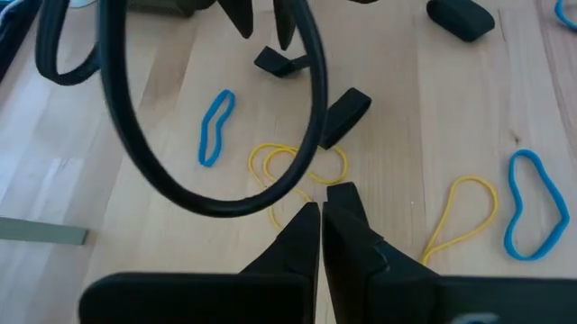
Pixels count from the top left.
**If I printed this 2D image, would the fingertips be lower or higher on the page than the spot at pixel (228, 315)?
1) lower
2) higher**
2

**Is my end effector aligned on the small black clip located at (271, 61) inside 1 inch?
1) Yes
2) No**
2

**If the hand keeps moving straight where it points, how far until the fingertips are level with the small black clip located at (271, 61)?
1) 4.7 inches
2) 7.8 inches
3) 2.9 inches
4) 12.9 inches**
2

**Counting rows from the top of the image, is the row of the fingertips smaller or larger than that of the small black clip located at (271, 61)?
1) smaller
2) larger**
2

